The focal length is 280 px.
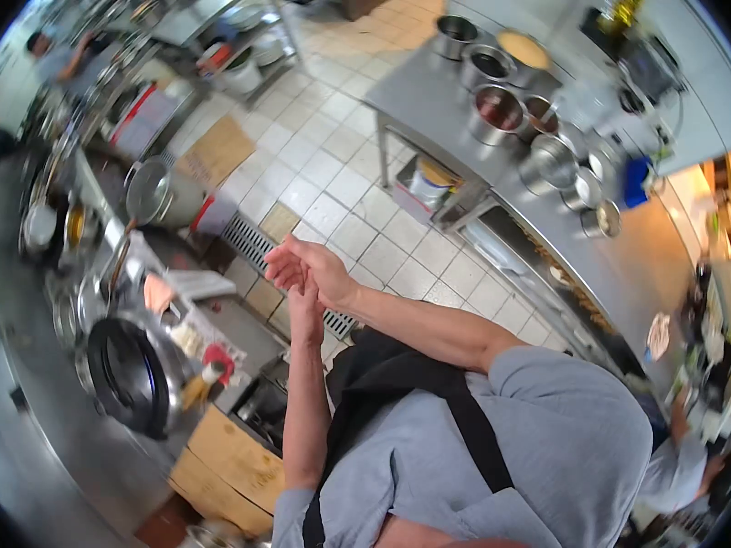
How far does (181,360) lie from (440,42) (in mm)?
1402

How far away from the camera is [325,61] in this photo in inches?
57.74

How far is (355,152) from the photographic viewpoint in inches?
59.28

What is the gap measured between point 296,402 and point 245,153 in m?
1.61

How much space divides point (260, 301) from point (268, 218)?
48.5 centimetres

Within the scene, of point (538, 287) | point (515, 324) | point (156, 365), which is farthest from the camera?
point (515, 324)

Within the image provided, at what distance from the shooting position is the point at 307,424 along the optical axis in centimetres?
42.1

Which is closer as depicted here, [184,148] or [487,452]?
[487,452]

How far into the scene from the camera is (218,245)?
1.54m

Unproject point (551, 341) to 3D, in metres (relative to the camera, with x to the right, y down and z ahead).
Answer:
(1.167, 0.425, 1.448)

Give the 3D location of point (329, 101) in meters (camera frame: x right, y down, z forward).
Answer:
(-0.220, -1.070, 1.502)

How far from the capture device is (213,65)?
3.335 feet

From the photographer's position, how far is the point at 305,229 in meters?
1.53

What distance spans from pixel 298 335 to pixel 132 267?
778 millimetres

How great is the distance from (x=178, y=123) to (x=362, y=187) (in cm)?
144.0

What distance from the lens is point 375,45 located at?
5.184 feet

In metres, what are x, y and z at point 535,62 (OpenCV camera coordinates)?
(0.541, -0.671, 0.574)

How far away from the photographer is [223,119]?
152.9 cm

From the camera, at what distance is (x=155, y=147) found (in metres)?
1.45

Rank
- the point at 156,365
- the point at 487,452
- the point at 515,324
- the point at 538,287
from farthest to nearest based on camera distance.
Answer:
the point at 515,324 > the point at 538,287 > the point at 156,365 > the point at 487,452

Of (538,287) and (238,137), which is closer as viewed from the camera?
(538,287)

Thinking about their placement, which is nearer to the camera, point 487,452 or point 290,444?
point 487,452

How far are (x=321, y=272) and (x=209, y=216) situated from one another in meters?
1.50
